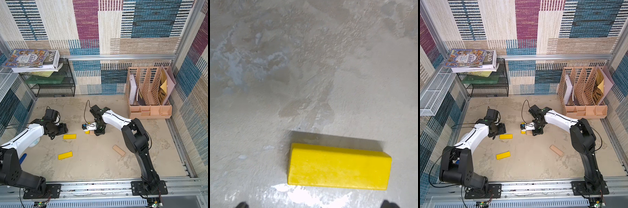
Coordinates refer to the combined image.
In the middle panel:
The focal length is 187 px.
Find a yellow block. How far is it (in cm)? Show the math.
Location: (338, 167)
Endpoints: (288, 163), (389, 173)
Apparent size = sqrt((389 - 288)^2 + (173 - 163)^2) = 101 px
True size ≈ 9.1 cm
Depth = focal length * true size / apparent size = 187 * 9.1 / 101 = 16.8 cm
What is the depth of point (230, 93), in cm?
15.3
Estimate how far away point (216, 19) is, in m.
0.15
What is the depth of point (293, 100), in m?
0.16
